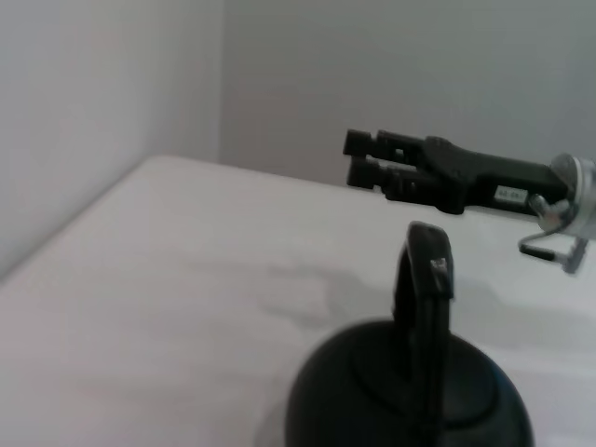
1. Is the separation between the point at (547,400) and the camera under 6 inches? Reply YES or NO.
NO
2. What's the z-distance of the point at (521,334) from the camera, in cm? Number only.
47.7
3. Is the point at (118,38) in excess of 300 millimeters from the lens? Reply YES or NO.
YES
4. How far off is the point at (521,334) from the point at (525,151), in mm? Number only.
465
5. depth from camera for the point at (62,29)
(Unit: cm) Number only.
50.6
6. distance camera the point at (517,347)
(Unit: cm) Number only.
46.1
